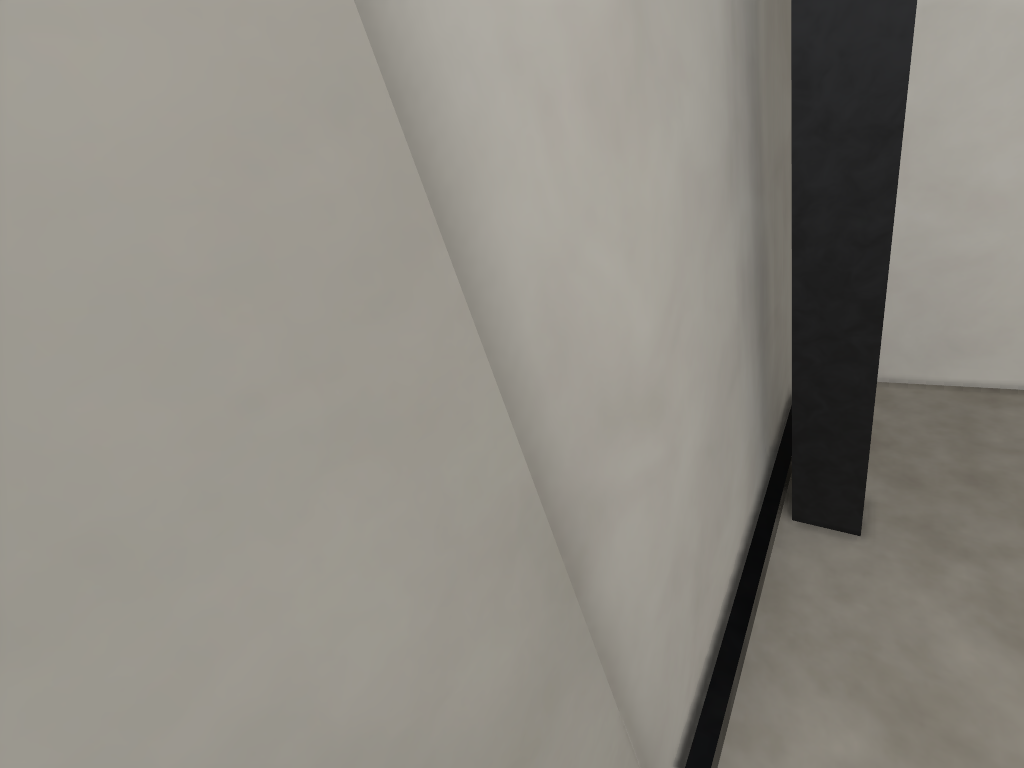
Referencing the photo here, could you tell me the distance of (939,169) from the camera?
1587mm

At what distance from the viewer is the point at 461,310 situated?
0.291 meters

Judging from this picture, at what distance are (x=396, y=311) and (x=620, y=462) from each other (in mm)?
500

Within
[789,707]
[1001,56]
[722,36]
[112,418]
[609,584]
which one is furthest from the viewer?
[1001,56]

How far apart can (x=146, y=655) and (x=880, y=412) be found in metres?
2.504

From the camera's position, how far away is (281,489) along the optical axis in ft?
0.686

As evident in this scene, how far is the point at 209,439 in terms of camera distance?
185 mm

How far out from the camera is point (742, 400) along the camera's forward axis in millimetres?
1268

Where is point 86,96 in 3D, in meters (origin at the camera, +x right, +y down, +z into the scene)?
(-0.148, -0.100, 0.149)

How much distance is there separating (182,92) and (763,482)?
6.252ft

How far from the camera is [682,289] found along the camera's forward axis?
2.666 feet

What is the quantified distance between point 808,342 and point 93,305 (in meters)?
1.479

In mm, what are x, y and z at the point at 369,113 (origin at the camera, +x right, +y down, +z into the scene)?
(-76, -145, 230)

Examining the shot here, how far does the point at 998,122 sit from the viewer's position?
1.450 meters

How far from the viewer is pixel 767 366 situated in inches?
60.28

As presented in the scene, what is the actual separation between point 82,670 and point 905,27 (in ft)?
4.559

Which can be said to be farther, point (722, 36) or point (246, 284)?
point (722, 36)

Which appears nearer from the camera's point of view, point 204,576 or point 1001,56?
point 204,576

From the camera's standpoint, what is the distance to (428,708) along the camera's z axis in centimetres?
29.5

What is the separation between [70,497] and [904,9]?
4.446 ft

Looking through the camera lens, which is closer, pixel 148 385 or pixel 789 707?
pixel 148 385

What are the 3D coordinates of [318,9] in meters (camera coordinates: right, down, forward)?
(-0.093, -0.180, 0.206)

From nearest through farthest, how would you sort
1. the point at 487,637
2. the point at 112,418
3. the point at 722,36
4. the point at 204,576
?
the point at 112,418, the point at 204,576, the point at 487,637, the point at 722,36
